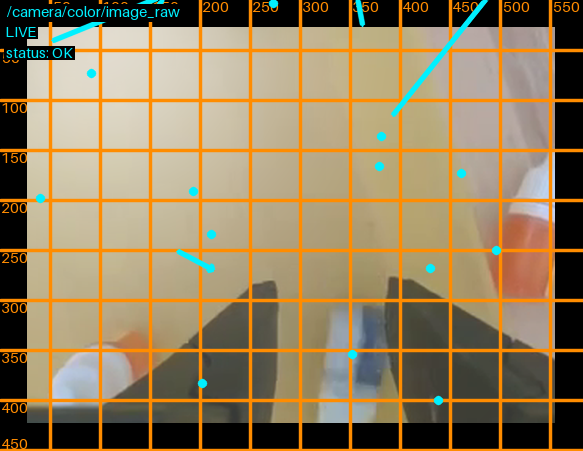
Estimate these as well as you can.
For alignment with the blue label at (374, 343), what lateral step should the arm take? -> Just about 1.7 cm right.
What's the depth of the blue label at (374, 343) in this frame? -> Roughly 14.4 cm.
